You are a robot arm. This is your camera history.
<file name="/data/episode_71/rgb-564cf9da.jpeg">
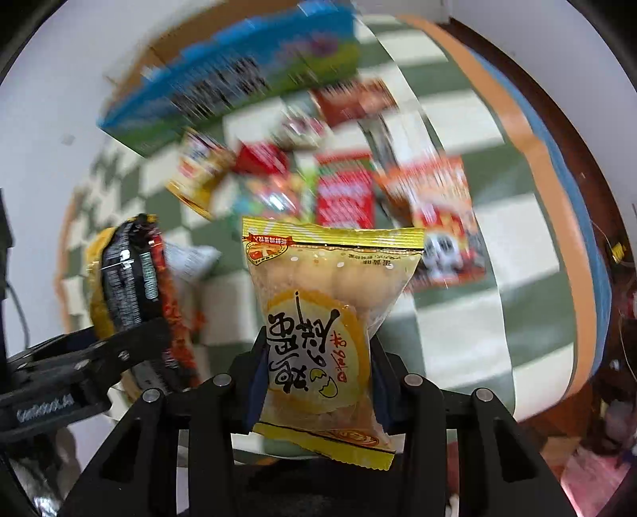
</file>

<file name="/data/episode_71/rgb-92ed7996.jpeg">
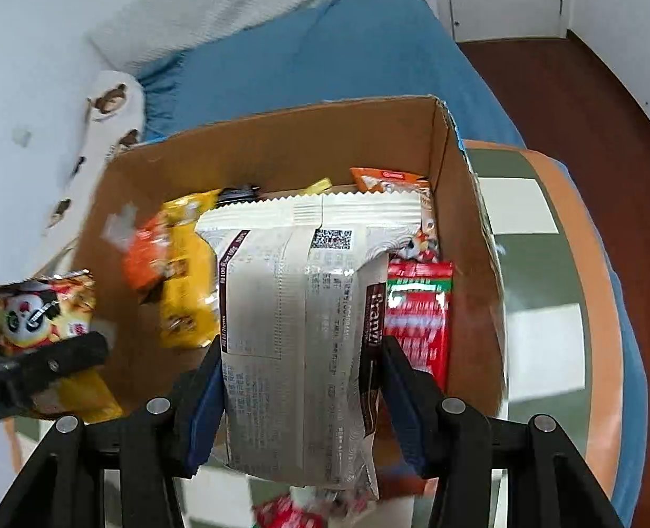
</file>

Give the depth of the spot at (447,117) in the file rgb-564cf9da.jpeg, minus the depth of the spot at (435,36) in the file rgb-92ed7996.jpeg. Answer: -57.7 cm
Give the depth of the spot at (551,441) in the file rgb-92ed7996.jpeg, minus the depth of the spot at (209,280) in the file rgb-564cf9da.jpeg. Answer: -15.3 cm
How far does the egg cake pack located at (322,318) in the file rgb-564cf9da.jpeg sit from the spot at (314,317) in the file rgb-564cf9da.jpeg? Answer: 0.3 cm
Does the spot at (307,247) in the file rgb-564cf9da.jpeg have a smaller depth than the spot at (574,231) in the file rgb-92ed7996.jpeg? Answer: yep
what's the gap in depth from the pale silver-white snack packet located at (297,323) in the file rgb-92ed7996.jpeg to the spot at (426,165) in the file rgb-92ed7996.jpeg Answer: 21.3 cm
